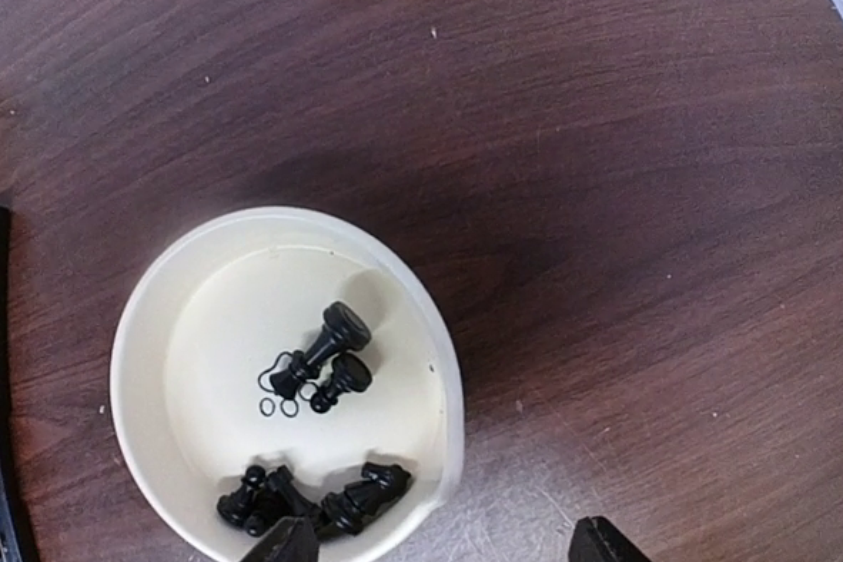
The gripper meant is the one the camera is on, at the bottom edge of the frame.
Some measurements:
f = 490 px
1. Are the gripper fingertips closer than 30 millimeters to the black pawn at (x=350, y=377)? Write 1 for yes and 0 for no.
0
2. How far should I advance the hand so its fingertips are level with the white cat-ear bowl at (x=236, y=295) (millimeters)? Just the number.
97
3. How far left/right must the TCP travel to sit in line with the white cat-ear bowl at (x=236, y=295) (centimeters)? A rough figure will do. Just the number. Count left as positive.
8
